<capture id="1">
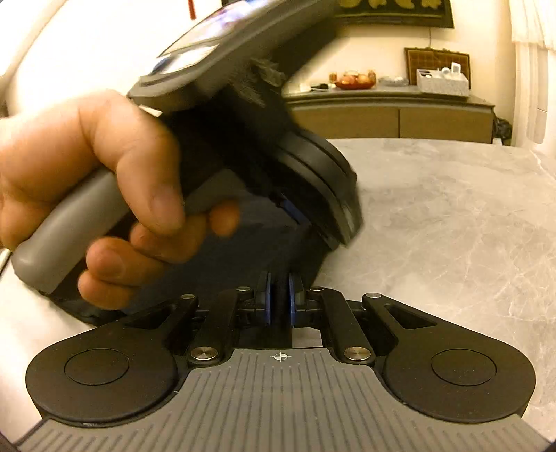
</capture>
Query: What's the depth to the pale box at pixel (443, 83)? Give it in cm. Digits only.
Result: 97.8
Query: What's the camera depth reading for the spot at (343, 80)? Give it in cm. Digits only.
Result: 124.9
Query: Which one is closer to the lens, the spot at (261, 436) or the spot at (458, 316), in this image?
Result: spot at (261, 436)
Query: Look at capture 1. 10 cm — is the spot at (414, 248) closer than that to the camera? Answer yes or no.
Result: No
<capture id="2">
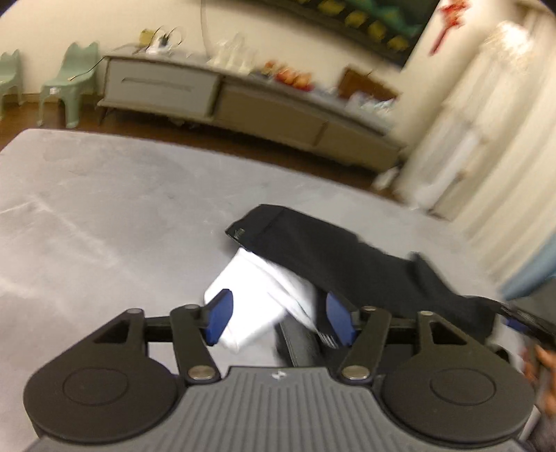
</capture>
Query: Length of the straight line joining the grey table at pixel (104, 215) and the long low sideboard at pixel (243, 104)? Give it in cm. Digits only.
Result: 108.3
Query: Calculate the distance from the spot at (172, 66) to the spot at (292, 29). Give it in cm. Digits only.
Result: 73.1
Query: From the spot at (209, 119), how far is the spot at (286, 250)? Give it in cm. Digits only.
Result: 113.3
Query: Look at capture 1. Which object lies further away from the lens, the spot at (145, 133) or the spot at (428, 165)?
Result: spot at (428, 165)
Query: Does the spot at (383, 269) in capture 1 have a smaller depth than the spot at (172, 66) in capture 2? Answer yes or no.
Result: Yes
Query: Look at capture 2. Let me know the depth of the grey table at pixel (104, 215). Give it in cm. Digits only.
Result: 27.4
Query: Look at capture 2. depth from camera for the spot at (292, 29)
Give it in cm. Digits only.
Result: 115.6
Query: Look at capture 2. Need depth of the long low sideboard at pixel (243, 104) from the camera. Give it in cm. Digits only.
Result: 116.1
